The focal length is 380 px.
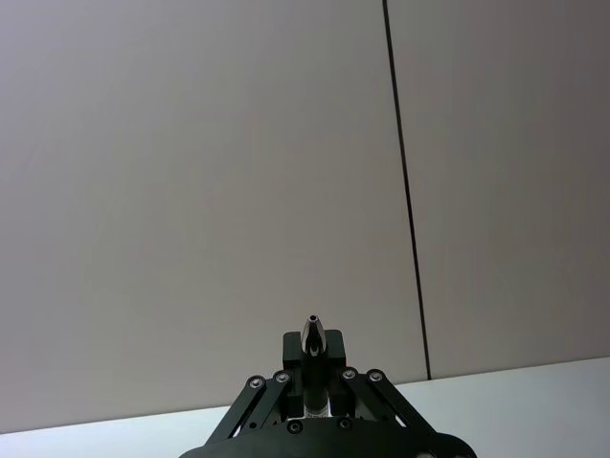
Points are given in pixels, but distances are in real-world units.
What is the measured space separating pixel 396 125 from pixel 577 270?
261 millimetres

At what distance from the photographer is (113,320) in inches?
18.22

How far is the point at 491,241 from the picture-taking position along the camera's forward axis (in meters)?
0.407

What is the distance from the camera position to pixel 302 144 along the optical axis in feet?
1.255

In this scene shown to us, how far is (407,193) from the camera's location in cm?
39.6

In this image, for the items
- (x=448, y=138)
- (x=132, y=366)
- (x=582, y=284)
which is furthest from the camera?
(x=132, y=366)

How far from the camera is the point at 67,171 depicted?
403 millimetres

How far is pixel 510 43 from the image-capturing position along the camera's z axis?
1.123 ft

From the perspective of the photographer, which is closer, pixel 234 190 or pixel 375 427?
pixel 375 427

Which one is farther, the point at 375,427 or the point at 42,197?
the point at 42,197

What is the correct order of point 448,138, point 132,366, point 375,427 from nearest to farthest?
point 375,427, point 448,138, point 132,366

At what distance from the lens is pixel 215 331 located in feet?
1.509

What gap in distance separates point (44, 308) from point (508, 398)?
0.567m

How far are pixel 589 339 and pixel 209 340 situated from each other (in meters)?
0.456

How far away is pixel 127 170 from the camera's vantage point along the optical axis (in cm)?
40.0

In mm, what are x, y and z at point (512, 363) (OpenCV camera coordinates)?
(255, 165, 460)

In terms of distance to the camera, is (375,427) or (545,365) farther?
(545,365)

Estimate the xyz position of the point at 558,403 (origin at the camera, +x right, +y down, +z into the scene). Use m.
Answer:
(0.281, 0.194, 0.415)

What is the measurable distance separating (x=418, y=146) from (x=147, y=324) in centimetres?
37.7

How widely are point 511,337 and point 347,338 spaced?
7.70 inches

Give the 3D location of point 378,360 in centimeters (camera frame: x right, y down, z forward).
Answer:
(9.1, 16.2, 46.4)

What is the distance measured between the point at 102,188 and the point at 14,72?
0.136 metres

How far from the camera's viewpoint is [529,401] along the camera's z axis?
42.3 centimetres
